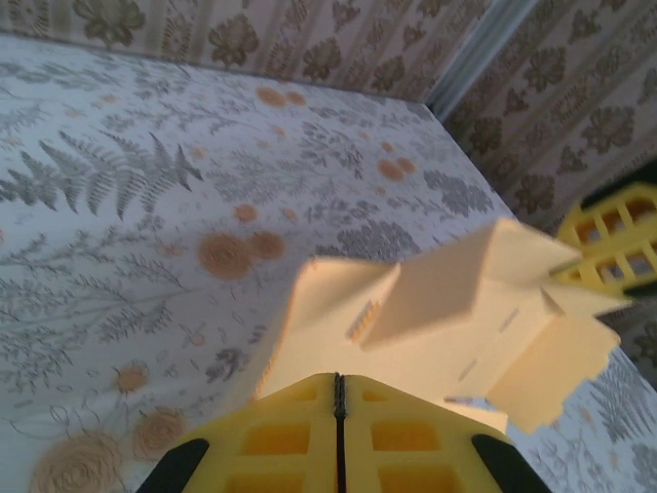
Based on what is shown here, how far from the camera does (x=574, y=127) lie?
602 millimetres

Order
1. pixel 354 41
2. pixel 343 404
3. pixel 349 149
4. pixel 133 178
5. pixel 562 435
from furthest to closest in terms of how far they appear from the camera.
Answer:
pixel 354 41, pixel 349 149, pixel 562 435, pixel 133 178, pixel 343 404

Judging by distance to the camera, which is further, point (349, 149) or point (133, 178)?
point (349, 149)

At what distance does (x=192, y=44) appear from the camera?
1.607ft

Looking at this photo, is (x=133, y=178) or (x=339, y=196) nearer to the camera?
(x=133, y=178)

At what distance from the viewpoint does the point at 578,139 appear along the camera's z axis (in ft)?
1.966

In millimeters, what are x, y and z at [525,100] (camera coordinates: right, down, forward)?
(320, -244, 659)

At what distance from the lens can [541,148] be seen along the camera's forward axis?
25.39 inches

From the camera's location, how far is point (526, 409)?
0.919 feet

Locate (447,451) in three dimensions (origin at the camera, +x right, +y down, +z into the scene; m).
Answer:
(0.018, 0.031, 0.060)

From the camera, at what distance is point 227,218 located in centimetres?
35.8

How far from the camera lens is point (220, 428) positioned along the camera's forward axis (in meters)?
0.067

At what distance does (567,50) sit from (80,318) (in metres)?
0.710

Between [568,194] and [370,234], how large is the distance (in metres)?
0.384

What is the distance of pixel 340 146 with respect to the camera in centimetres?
51.6

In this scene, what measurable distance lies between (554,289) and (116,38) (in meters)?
0.503

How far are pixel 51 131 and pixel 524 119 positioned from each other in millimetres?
658
